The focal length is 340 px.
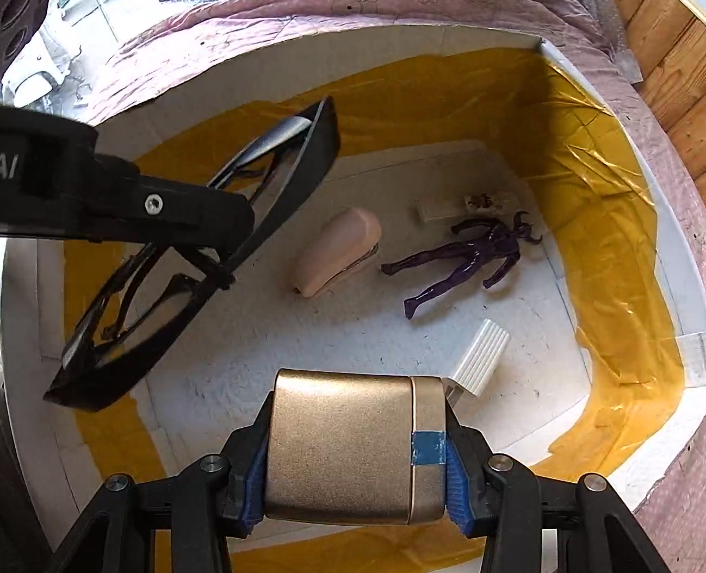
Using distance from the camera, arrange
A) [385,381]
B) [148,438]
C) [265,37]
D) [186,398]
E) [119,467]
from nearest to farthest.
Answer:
[385,381] → [119,467] → [148,438] → [186,398] → [265,37]

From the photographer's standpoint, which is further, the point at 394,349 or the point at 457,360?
the point at 394,349

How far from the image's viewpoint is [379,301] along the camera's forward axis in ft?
0.691

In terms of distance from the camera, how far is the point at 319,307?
208 millimetres

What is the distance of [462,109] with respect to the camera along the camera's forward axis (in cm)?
19.8

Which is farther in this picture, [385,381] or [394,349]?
[394,349]

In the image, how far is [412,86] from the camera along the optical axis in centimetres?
16.9

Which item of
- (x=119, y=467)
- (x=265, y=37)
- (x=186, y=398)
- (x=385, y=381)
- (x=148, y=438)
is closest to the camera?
(x=385, y=381)

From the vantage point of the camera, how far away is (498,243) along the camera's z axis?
0.212 meters

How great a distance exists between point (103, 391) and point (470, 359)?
17.1 centimetres

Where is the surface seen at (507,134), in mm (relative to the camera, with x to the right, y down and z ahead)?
(114, -116, 213)

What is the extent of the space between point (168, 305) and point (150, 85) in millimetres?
334

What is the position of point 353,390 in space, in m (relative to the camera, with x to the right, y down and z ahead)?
(0.000, 0.030, 0.094)

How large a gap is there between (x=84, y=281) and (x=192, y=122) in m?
0.107

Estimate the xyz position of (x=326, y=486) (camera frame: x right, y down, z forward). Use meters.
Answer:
(-0.007, 0.054, 0.079)

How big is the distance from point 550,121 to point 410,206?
0.381 feet

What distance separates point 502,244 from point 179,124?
0.208 meters

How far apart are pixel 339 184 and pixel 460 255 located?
9.8 cm

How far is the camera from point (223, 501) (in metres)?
0.063

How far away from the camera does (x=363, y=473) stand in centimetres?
8.1

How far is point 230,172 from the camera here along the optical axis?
10.0 cm

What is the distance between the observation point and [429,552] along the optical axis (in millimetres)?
105
